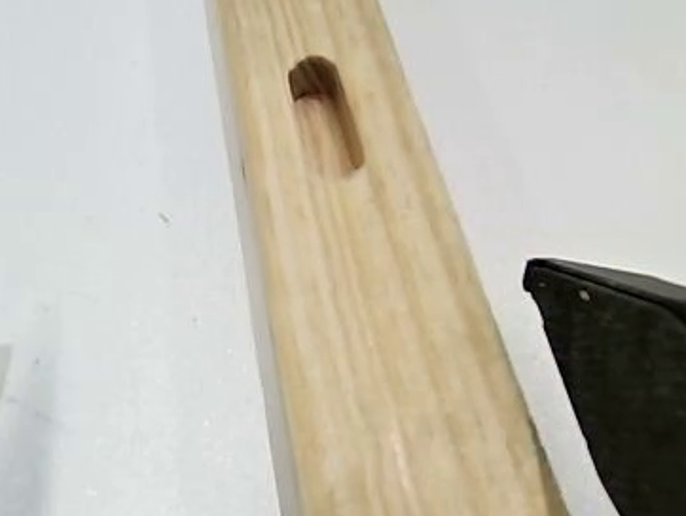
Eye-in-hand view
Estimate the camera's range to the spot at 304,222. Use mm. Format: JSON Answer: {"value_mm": 102}
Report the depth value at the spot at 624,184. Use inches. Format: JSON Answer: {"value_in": 5}
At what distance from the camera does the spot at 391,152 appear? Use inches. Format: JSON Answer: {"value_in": 4}
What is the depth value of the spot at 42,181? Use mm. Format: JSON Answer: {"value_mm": 130}
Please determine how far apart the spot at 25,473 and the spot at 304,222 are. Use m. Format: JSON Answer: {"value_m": 0.07}
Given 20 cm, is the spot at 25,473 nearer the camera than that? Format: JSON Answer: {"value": true}
